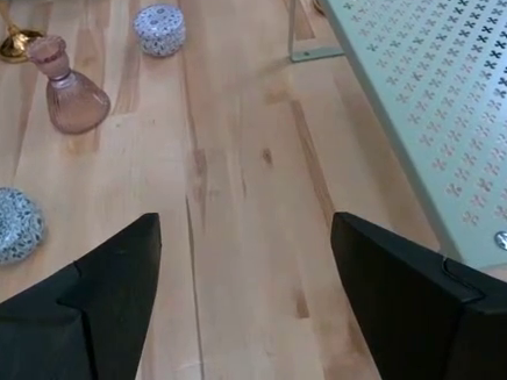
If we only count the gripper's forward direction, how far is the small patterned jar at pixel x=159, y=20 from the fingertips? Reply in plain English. Along the tool axis, the small patterned jar at pixel x=159, y=20 sits beyond the tool tip by 386 mm.
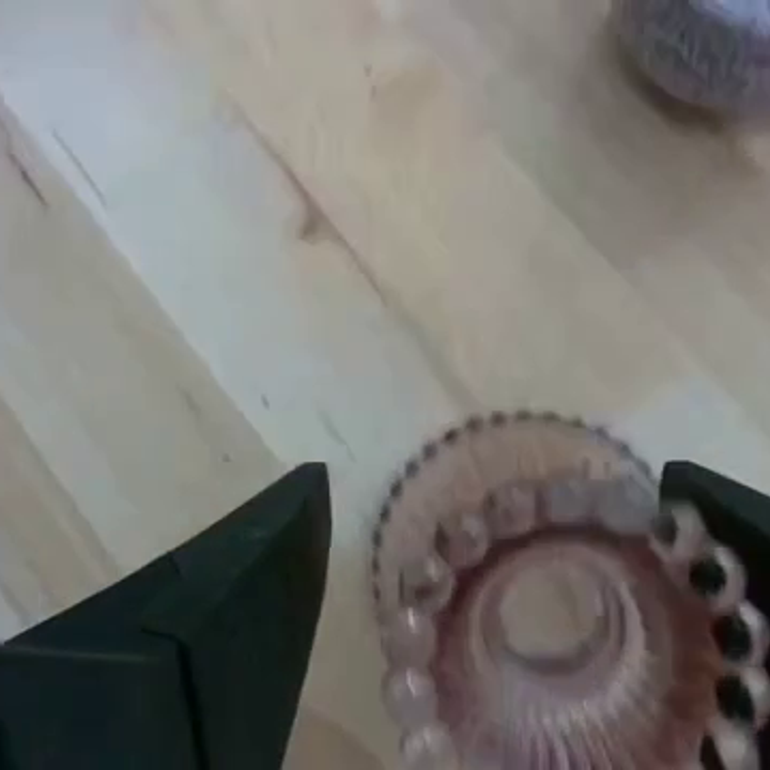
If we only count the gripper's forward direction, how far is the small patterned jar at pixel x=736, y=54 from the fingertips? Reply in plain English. Along the tool axis, the small patterned jar at pixel x=736, y=54 sits beyond the tool tip by 58 mm.
